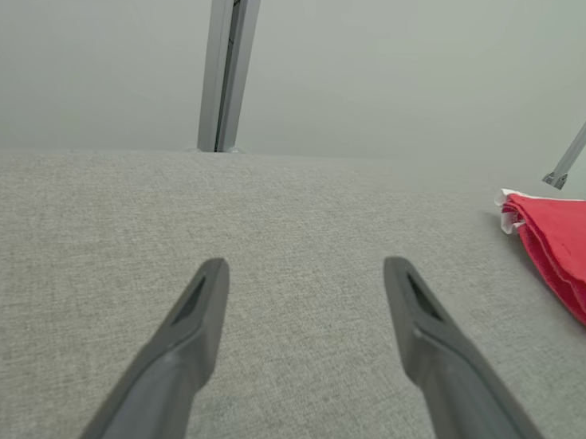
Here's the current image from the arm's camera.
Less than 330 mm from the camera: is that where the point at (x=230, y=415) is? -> Yep
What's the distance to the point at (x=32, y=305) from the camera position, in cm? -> 15.7 cm
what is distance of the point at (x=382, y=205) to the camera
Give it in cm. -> 31.6 cm
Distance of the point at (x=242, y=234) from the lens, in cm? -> 23.1 cm
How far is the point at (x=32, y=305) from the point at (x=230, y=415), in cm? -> 9.1 cm
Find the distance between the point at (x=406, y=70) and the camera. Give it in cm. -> 71.6 cm
